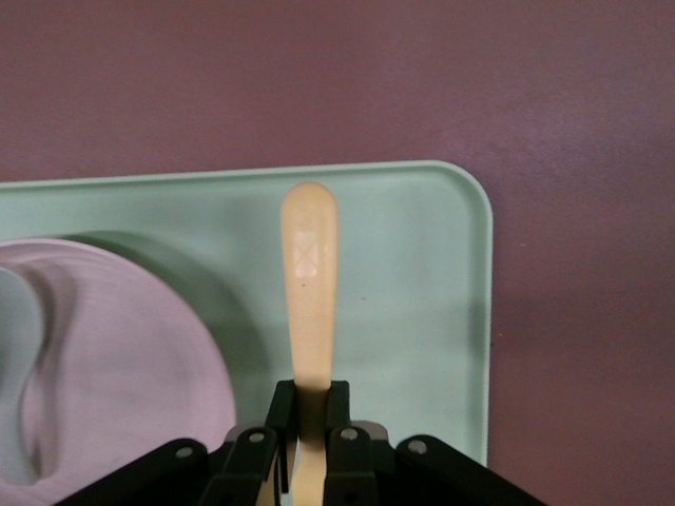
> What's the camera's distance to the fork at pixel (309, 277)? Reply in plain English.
The camera is 5.0 inches from the fork at pixel (309, 277).
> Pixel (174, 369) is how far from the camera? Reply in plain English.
I'd say 9.8 inches.
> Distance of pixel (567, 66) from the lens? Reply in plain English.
8.3 inches from the camera.
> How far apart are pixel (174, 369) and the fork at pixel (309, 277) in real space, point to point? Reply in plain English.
I'd say 6.5 inches.
